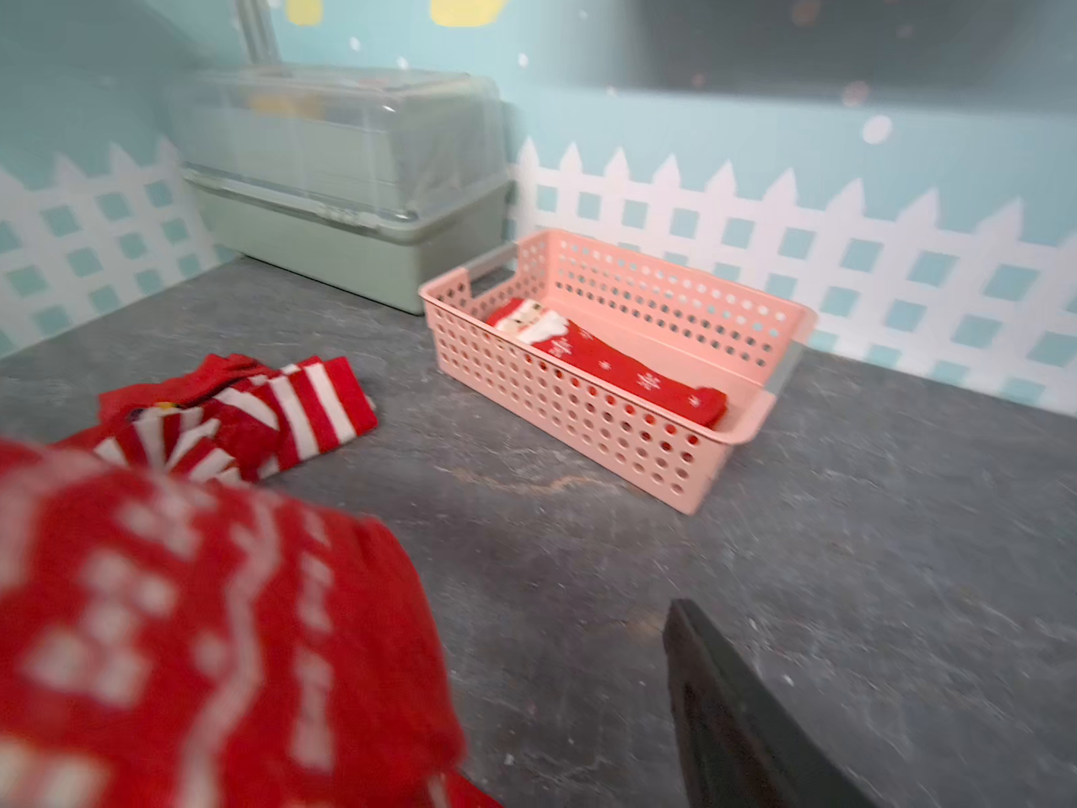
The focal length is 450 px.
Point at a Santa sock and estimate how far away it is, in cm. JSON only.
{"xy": [525, 318], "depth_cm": 49.9}
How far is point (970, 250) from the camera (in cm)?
44.4
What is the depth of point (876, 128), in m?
0.43
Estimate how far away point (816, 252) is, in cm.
50.7
